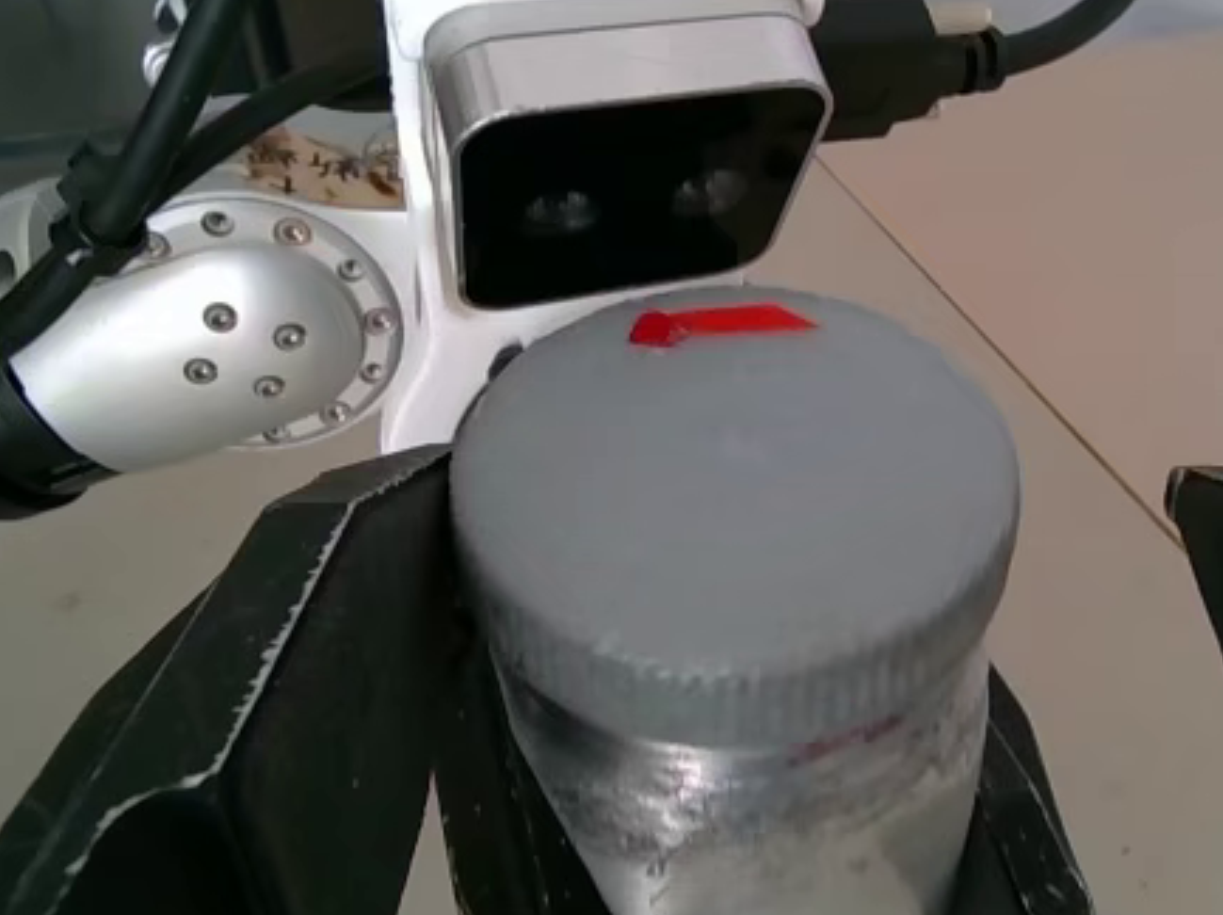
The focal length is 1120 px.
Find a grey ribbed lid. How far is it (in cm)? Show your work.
Pixel: (738, 537)
Opposite edges: (456, 516), (1015, 516)
Span in pixels = 1015 − 456 = 559 px
Real span ≈ 4.1 cm
Distance = focal length × real span / span in pixels = 1120 × 4.1 / 559 = 8.2 cm
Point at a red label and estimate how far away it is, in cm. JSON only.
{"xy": [662, 326], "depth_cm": 11.0}
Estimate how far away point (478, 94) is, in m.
0.109
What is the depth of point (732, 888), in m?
0.083
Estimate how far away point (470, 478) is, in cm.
8.4
